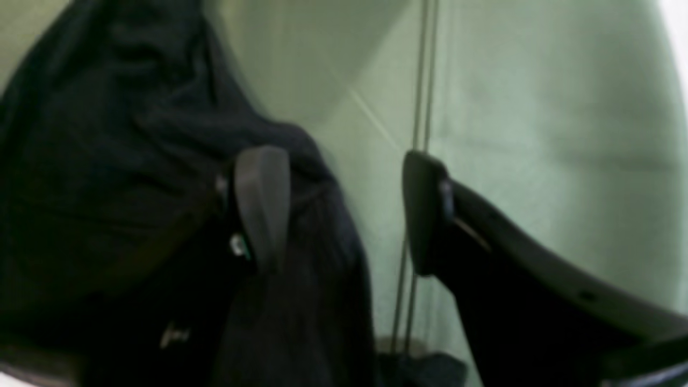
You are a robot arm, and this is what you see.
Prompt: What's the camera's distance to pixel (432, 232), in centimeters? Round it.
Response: 9

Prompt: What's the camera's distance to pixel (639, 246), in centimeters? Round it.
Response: 17

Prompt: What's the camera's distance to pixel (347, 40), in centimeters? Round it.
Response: 18

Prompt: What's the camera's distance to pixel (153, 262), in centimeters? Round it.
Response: 6

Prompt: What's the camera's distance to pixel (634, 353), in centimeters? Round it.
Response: 4

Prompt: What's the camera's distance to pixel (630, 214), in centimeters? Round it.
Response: 18

